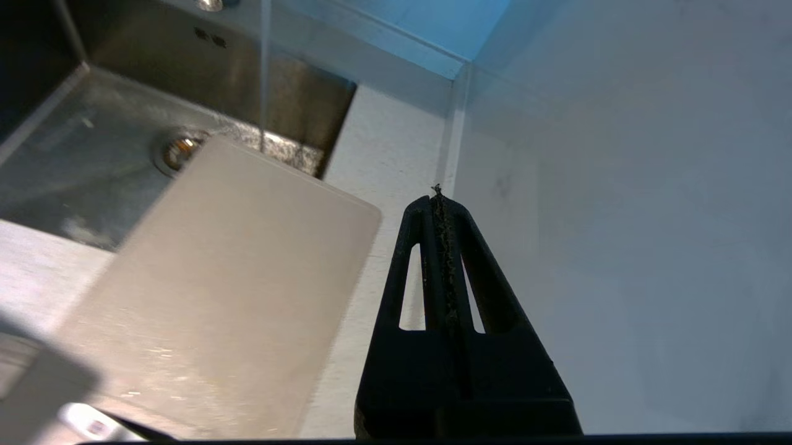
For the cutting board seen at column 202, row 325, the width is 24.8cm.
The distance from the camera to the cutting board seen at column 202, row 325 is 41.9cm.
